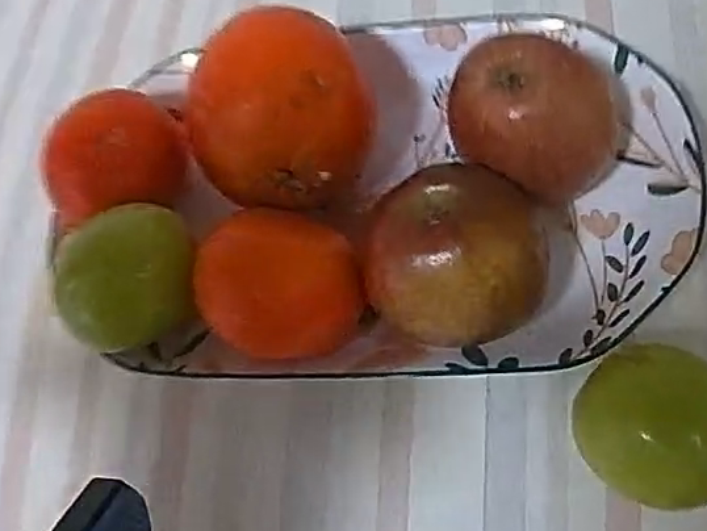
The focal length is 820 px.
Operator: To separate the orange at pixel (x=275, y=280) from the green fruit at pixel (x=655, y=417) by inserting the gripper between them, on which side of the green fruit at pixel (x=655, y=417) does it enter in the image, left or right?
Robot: left
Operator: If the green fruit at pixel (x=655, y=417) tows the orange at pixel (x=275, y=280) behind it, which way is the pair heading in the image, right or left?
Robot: right
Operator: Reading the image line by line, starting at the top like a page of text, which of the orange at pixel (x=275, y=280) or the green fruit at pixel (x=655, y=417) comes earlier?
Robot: the orange
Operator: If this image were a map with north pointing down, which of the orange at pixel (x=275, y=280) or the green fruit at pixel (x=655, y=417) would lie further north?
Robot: the green fruit
